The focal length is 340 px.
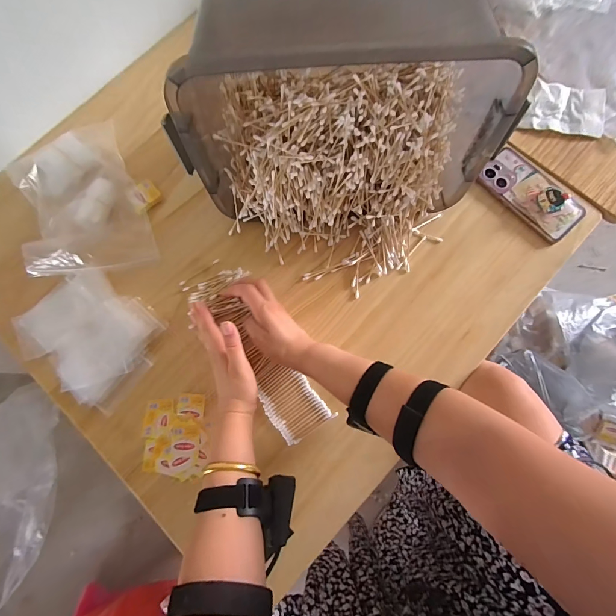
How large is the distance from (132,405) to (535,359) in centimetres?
82.4

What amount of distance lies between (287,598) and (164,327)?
444 millimetres

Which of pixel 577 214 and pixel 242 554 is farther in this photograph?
pixel 577 214

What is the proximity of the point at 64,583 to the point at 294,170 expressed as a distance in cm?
116.6

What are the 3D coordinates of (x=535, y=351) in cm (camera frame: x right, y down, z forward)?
(54.2, 10.3, 81.0)

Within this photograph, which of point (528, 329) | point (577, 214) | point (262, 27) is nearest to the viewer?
point (262, 27)

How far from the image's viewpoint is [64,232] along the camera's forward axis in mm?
508

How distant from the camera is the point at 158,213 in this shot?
0.541 meters

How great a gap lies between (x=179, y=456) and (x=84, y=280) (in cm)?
29.1

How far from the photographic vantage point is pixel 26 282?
0.545 metres

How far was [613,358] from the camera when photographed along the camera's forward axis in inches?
29.45

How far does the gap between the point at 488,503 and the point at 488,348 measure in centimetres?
27.5

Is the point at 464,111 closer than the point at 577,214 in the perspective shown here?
No

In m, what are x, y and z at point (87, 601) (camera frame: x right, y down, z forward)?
(-0.556, 0.740, 0.859)

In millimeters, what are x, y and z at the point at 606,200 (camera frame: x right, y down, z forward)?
(465, -167, 529)

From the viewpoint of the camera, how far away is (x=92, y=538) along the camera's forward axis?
2.938 feet

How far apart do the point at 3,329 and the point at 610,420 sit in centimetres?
116.6

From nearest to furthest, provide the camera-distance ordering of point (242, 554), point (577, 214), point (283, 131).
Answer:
point (242, 554) < point (283, 131) < point (577, 214)

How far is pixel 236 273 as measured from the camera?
1.705 ft

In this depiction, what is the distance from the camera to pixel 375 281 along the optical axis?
20.21 inches

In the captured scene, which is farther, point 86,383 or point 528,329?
point 528,329

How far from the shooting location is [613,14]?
60.9 centimetres

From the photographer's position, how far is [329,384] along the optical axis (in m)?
0.396
